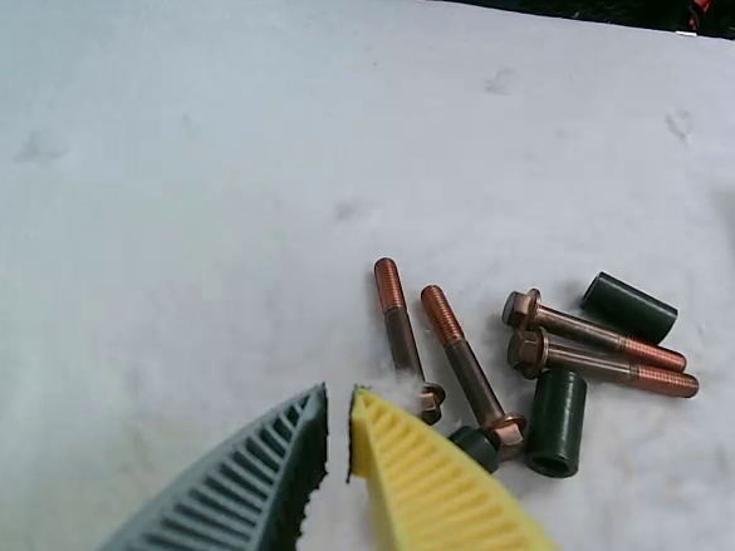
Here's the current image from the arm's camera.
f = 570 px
Which is closest to the camera between the spot at <336, 456> and the spot at <152, 550>? Answer: The spot at <152, 550>.
I want the depth gap: how far behind the spot at <446, 370> is the spot at <230, 37>? No need to be exact. Answer: About 153 millimetres.
From where this photo was taken, how far away is the spot at <604, 348>? No need to be exact. Answer: About 248 millimetres.
Give the 3D distance separating the spot at <230, 37> and the spot at <670, 453>. No need to be exact. Answer: About 363 millimetres.
Given the spot at <327, 237> and the spot at <670, 453>, return the one farther from the camera. Answer: The spot at <327, 237>.
